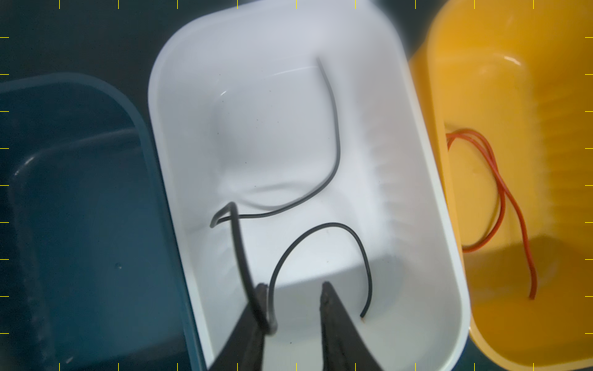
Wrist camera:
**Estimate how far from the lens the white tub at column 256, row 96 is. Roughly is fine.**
0.19 m

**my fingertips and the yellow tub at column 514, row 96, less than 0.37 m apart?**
Yes

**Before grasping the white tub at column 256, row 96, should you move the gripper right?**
No

